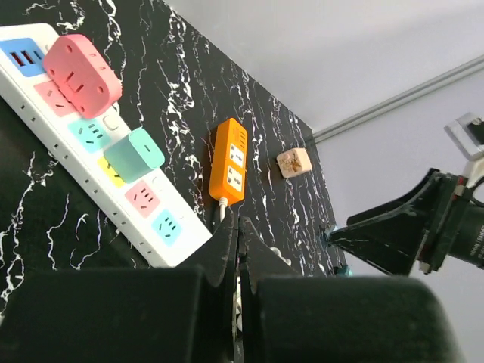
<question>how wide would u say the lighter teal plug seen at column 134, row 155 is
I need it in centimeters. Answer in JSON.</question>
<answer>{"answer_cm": 4.8}</answer>
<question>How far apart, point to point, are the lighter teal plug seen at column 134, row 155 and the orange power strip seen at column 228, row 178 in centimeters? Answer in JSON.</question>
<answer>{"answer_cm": 19.2}</answer>
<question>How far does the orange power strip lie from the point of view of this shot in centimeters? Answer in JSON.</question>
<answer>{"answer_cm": 45.4}</answer>
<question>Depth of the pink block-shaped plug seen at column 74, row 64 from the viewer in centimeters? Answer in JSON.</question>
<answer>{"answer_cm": 25.6}</answer>
